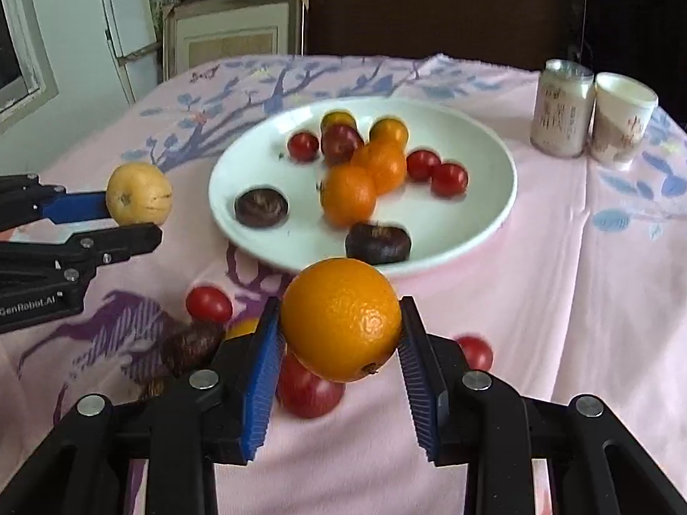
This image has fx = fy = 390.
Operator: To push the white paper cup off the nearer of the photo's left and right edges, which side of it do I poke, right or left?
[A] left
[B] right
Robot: A
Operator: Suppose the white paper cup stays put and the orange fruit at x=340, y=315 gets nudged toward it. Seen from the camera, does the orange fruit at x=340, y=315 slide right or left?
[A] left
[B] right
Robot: B
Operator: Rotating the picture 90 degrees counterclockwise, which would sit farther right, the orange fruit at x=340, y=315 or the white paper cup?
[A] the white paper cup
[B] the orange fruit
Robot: B
